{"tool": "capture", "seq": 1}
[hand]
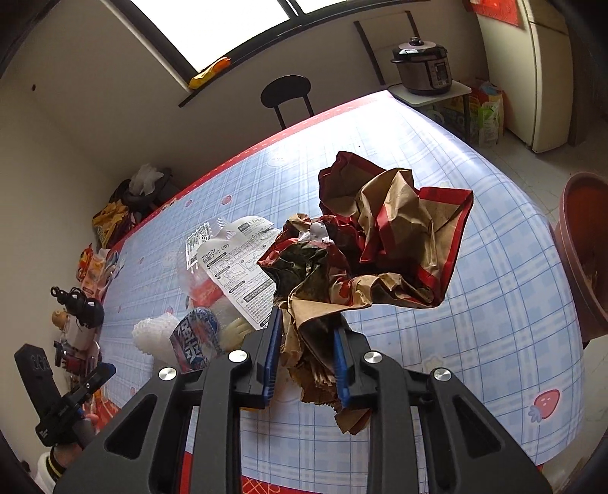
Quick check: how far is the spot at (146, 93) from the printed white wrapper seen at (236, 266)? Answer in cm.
136.7
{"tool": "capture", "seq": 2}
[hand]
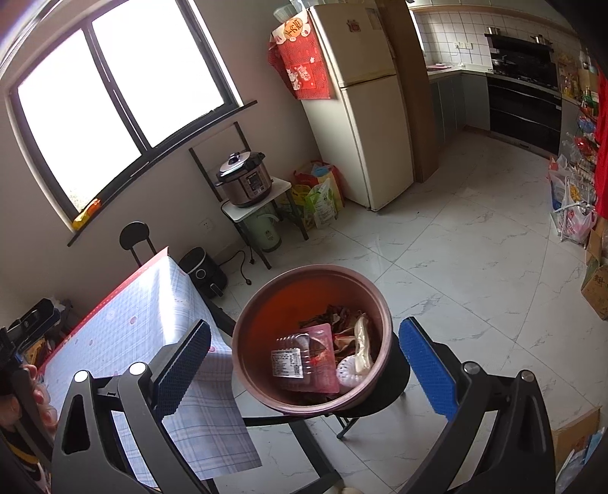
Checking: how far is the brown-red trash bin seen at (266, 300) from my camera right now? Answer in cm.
43.6
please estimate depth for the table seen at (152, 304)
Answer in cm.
47.9
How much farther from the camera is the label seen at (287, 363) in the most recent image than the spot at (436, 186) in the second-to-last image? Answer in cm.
13.5
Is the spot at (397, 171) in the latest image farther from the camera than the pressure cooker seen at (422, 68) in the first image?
yes
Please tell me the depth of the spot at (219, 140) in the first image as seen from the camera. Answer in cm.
123.2
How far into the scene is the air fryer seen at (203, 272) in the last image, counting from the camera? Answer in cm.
140.1
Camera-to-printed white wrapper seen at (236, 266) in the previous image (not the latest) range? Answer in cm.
26.8
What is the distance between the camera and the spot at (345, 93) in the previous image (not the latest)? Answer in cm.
111.4
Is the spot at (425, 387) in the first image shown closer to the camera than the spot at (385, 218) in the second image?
yes
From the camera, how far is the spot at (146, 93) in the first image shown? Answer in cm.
86.8
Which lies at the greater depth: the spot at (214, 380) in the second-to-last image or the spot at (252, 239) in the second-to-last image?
spot at (252, 239) in the second-to-last image
